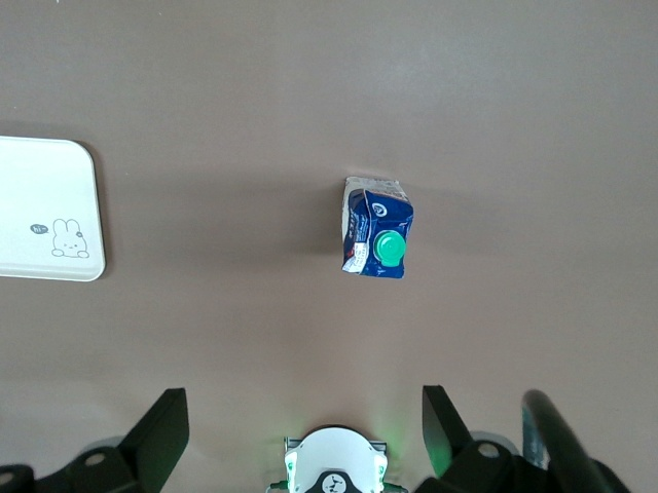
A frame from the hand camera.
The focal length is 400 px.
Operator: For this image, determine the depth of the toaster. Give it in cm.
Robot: toaster not found
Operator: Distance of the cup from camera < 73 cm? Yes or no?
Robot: not in the image
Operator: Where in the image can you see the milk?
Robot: x=375, y=228
